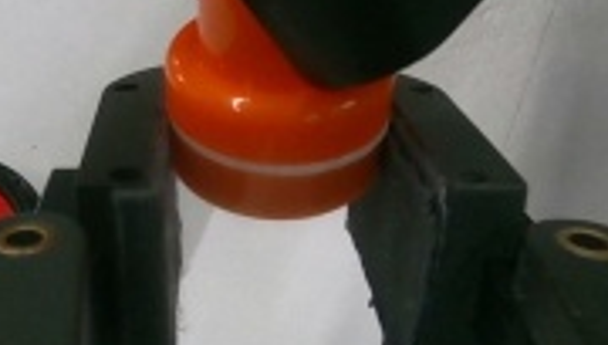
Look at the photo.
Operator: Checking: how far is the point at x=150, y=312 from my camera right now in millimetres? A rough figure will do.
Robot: 80
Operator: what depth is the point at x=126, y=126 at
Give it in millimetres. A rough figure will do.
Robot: 89
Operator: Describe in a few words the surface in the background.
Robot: A plain whitish surface
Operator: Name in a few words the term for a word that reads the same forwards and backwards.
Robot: A palindrome
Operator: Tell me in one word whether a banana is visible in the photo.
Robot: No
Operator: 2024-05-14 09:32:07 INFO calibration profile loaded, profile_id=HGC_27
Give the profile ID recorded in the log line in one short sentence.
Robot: The profile ID is HGC_27.
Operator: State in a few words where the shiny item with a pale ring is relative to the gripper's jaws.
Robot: Between the two jaws
